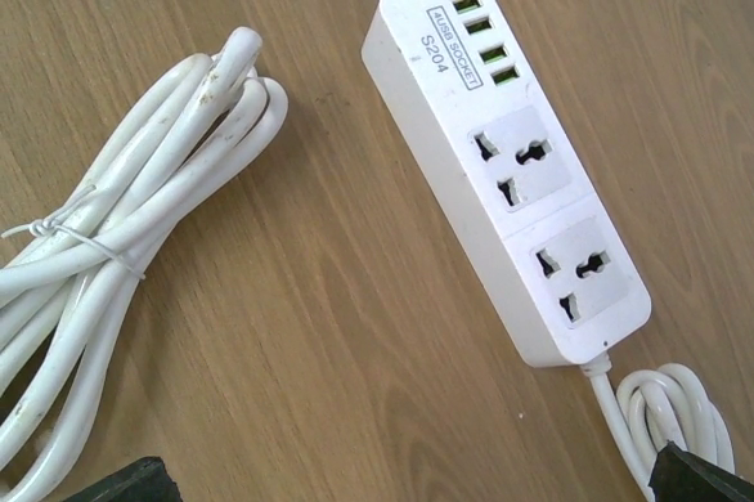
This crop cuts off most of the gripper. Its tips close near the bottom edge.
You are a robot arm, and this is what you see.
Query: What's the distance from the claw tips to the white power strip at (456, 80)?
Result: The fingertips are 0.151 meters from the white power strip at (456, 80).
